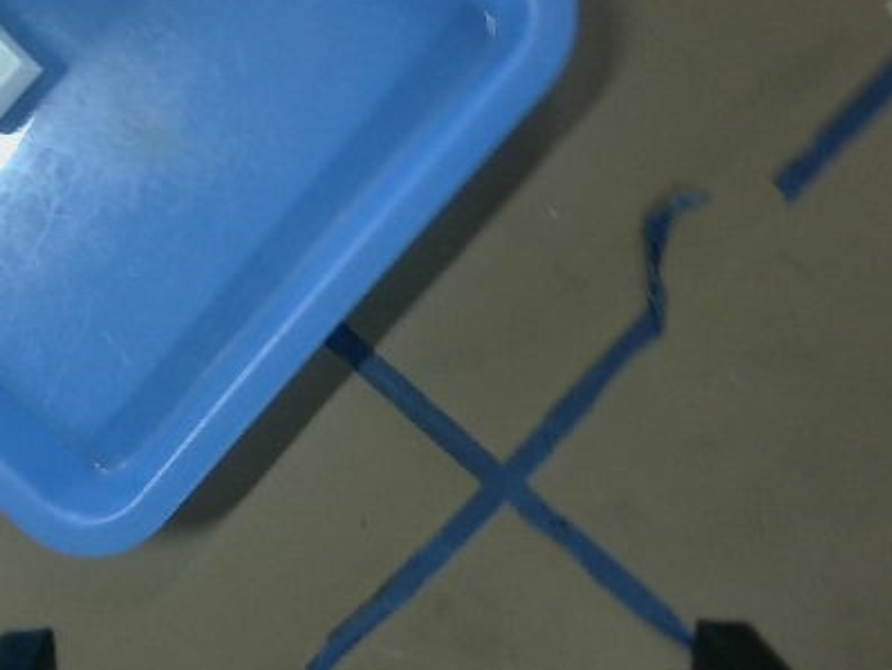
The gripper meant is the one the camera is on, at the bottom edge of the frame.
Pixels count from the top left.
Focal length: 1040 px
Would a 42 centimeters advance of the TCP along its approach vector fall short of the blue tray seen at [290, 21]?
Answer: no
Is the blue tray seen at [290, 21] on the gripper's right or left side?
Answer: For the blue tray seen at [290, 21], it's left.
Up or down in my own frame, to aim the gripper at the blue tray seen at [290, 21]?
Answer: Shift up.
